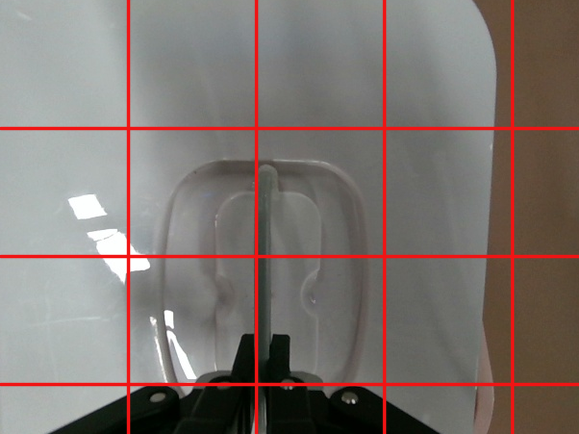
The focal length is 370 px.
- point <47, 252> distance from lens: 0.18 m
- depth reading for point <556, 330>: 0.39 m
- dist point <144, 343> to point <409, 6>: 0.22 m
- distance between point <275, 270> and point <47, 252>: 0.11 m
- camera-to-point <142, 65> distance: 0.19 m
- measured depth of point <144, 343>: 0.19 m
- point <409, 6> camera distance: 0.19 m
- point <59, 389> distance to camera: 0.18 m
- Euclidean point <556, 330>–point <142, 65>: 0.45 m
